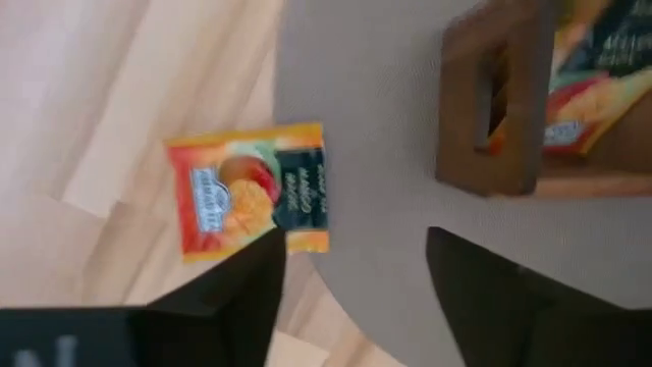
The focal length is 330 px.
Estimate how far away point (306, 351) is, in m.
0.189
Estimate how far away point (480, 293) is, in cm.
7.6
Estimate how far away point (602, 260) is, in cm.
20.3
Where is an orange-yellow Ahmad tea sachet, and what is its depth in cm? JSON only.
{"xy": [250, 172], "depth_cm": 16.3}
